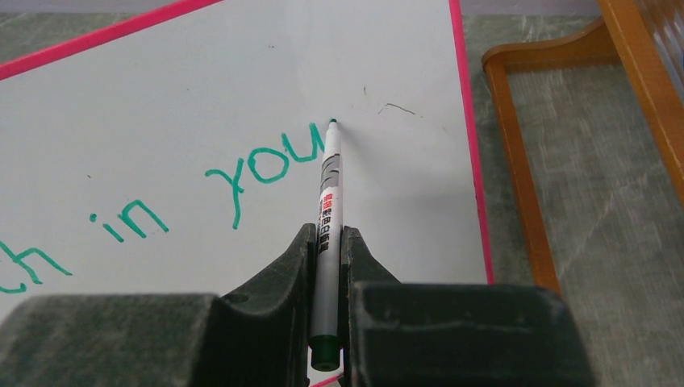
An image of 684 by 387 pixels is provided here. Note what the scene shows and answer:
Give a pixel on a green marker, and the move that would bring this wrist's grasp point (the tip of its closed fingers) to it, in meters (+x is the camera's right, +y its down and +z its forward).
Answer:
(329, 210), offset (-0.002, -0.011, -0.008)

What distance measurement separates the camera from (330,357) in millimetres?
92

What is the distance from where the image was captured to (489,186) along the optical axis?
1.260 ft

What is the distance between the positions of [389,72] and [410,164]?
0.190 feet

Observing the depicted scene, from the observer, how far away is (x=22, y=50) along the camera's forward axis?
52.3 cm

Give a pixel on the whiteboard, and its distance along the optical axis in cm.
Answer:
(161, 89), 16.9 cm

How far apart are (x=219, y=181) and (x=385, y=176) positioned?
0.323ft

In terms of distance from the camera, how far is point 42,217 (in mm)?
185

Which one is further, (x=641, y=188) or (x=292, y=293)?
(x=641, y=188)

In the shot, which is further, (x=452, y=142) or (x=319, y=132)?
(x=452, y=142)

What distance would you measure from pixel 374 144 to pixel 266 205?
0.074m

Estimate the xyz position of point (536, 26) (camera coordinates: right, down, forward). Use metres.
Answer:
(0.249, -0.219, 0.459)

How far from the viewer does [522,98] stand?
1.375 feet

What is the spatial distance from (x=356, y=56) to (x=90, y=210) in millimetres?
165

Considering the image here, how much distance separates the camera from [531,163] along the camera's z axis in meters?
0.389

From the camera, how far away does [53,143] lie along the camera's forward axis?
0.556 feet

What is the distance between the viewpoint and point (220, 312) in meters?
0.040

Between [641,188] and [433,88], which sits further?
[641,188]

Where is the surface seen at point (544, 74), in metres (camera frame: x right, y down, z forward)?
(0.242, -0.145, 0.429)
